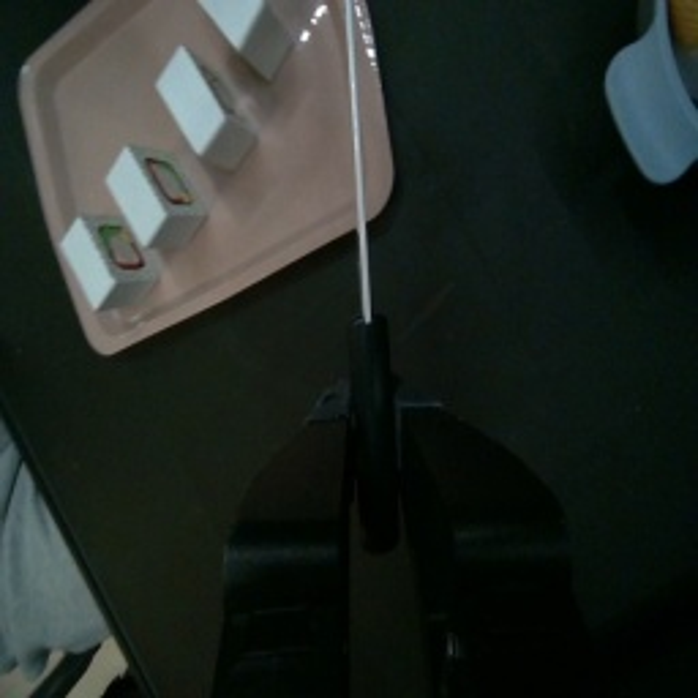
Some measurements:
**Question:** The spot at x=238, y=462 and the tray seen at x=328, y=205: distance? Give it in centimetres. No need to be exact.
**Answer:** 14

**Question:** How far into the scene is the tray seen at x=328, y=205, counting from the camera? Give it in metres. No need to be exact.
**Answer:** 0.25

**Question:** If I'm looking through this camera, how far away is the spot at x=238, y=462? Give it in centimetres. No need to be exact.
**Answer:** 28

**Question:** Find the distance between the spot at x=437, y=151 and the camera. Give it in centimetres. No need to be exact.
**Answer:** 23

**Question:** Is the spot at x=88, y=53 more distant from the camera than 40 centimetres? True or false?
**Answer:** false

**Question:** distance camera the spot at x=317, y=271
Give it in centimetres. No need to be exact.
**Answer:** 26

